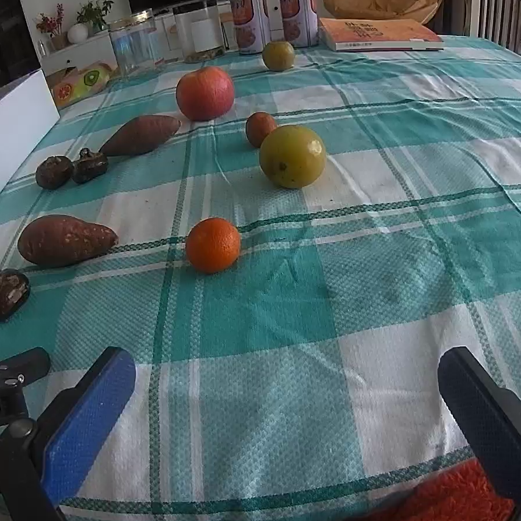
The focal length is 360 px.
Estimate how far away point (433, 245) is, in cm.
21.9
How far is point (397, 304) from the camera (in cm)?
19.3
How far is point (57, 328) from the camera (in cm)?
20.2
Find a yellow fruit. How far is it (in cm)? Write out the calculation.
Position in the image: (290, 151)
Edge pixels: (259, 156), (325, 156)
Size in the image = 325 - 259 = 66 px
Actual size ≈ 4.9 cm
Depth = focal length * actual size / size in the image = 360 * 4.9 / 66 = 26.7 cm
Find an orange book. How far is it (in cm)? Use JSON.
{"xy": [338, 32], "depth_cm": 55.4}
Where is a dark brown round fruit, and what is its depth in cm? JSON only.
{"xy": [53, 172], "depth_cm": 32.4}
